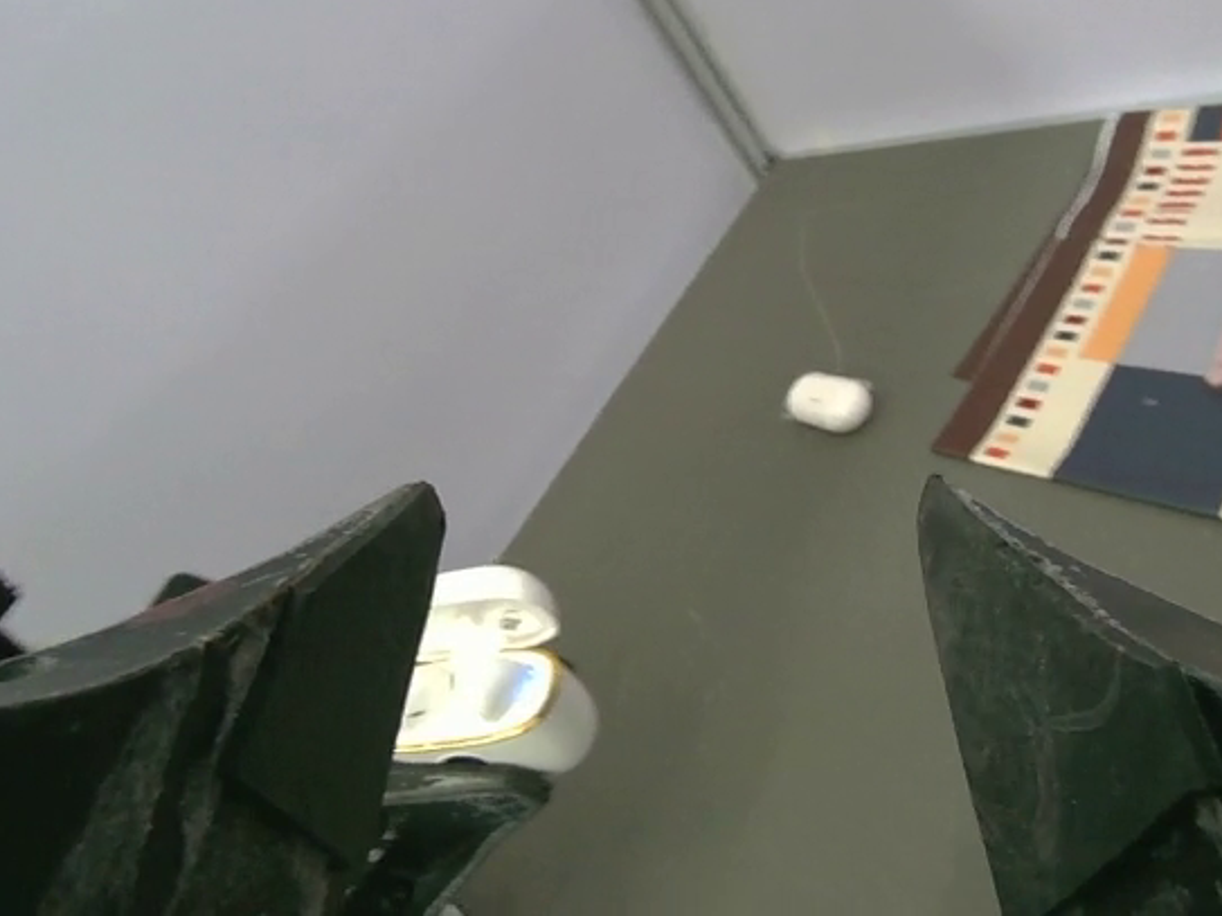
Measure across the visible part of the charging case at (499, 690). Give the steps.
Real span ≈ 4.3 cm
Opposite edges: (494, 761), (510, 568)
Apparent span = √((510 - 494)² + (761 - 568)²) = 194 px
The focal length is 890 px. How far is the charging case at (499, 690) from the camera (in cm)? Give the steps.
Distance = focal length × real span / apparent span = 890 × 4.3 / 194 = 19.7 cm
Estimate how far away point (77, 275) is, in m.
0.576
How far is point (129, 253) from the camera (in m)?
0.595
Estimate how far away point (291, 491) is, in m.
0.681
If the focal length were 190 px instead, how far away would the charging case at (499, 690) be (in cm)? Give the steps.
Distance = focal length × real span / apparent span = 190 × 4.3 / 194 = 4.2 cm
